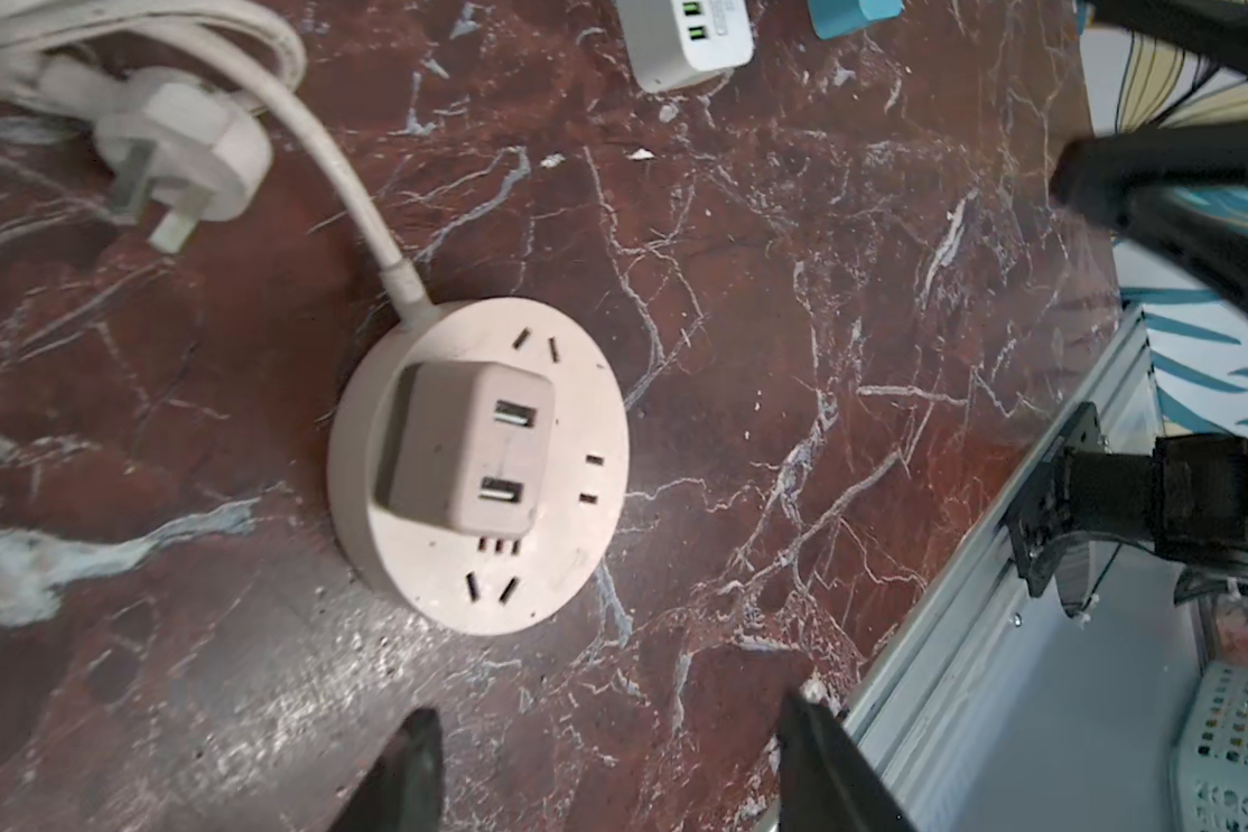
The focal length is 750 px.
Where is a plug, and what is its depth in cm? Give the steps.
Pixel: (182, 141)
Endpoints: (123, 213), (229, 97)
Size in the image = √((229 − 123)² + (213 − 97)²) = 157 px
True size ≈ 4.1 cm
Distance from the camera = focal length × true size ÷ size in the image = 750 × 4.1 ÷ 157 = 19.6 cm
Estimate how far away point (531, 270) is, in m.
0.288
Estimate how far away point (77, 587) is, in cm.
18.9
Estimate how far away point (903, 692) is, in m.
0.449
